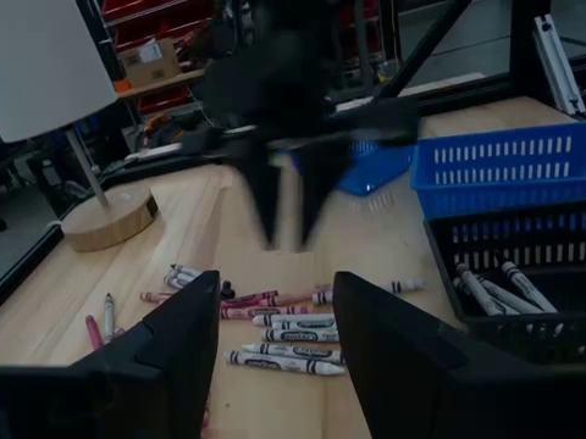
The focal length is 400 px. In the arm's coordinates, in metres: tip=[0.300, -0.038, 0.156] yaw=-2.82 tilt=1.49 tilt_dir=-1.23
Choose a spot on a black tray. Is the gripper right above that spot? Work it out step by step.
Black tray: at (565, 242)
Going straight down, the gripper lands: below the picture
Error right in the picture ≈ 0.203 m
Error up in the picture ≈ 0.165 m
Picture right, in the arm's axes = (cos(yaw), sin(yaw)) = (cos(-2.82), sin(-2.82)) = (-0.949, -0.316)
Picture up, in the arm's axes = (-sin(yaw), cos(yaw)) = (0.316, -0.949)
Move = error right · picture right + error up · picture up = 0.203 · (-0.949, -0.316) + 0.165 · (0.316, -0.949) = (-0.141, -0.221) m
New position = tip + move = (0.300, -0.038) + (-0.141, -0.221) = (0.159, -0.259) m
Length of the move = √((-0.141)² + (-0.221)²) = 0.262 m
Lined up (within 0.02 m)? 0.262 ≥ 0.02, so no
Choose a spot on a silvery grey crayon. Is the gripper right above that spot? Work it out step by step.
Silvery grey crayon: at (278, 364)
Going straight down, the gripper lands: below the picture
Error right in the picture ≈ -0.022 m
Error up in the picture ≈ 0.125 m
Picture right, in the arm's axes = (cos(yaw), sin(yaw)) = (cos(-2.82), sin(-2.82)) = (-0.949, -0.316)
Picture up, in the arm's axes = (-sin(yaw), cos(yaw)) = (0.316, -0.949)
Move = error right · picture right + error up · picture up = -0.022 · (-0.949, -0.316) + 0.125 · (0.316, -0.949) = (0.060, -0.112) m
New position = tip + move = (0.300, -0.038) + (0.060, -0.112) = (0.360, -0.150) m
Length of the move = √(0.060² + (-0.112)²) = 0.127 m
Lined up (within 0.02 m)? 0.127 ≥ 0.02, so no
